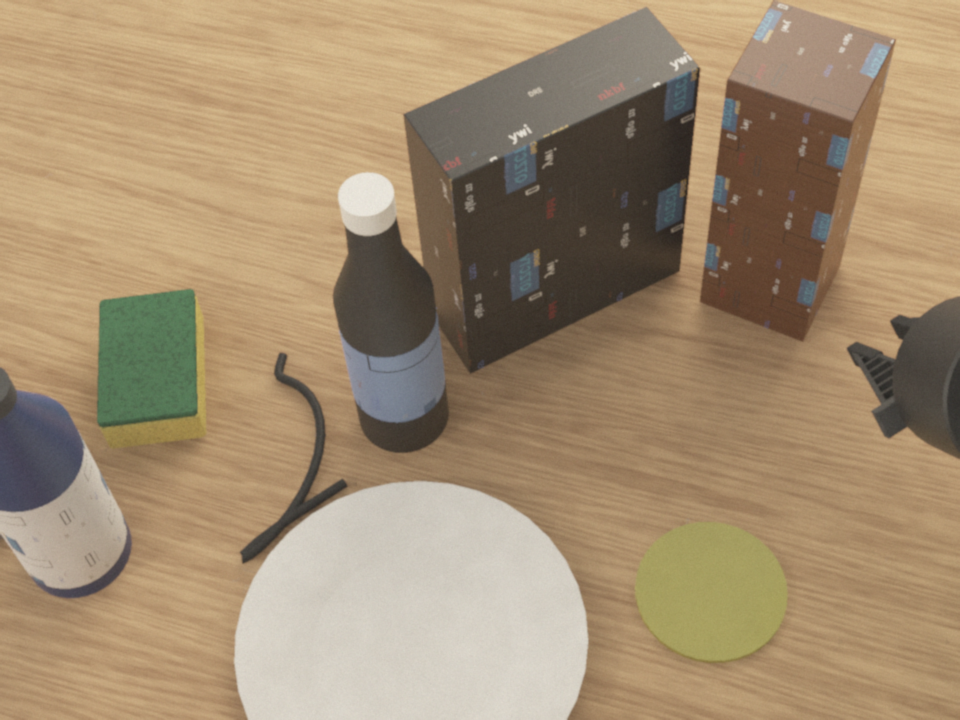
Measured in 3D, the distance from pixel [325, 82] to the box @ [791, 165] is 16.8 in.
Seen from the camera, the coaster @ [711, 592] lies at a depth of 37.3 in.
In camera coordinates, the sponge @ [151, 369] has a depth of 40.1 in.
